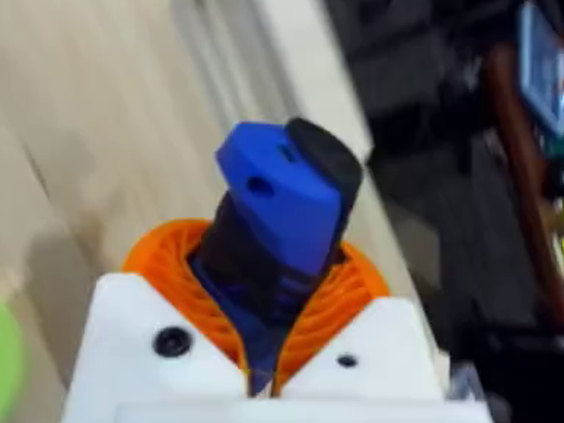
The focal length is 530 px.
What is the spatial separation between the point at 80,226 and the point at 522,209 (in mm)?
1208

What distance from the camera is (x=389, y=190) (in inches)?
87.70

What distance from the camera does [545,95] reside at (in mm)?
1293

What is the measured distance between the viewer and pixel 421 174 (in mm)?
2459

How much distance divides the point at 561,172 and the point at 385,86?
1.230 meters

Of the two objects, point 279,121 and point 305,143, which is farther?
point 279,121

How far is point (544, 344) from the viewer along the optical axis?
2343mm

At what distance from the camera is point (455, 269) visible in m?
2.571

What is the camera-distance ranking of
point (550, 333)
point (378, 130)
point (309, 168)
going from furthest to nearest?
point (550, 333), point (378, 130), point (309, 168)

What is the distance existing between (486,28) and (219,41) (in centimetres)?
290.0

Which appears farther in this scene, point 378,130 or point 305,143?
point 378,130

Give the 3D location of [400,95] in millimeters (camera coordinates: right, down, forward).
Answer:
(543, -538, 2491)

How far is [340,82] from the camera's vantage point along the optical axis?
1.464ft

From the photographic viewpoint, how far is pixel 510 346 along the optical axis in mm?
2393

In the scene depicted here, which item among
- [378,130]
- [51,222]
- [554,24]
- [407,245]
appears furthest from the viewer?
[554,24]

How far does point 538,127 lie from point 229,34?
112.2cm

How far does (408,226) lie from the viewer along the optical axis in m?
2.204

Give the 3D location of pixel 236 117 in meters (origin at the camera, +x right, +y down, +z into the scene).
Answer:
(-0.035, -0.073, 0.410)

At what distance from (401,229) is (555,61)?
0.897 m

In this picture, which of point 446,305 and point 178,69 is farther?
point 446,305

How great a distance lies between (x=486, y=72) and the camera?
1236 mm

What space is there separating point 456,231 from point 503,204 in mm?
659

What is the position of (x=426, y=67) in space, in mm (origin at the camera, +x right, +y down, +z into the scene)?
(727, -728, 2729)
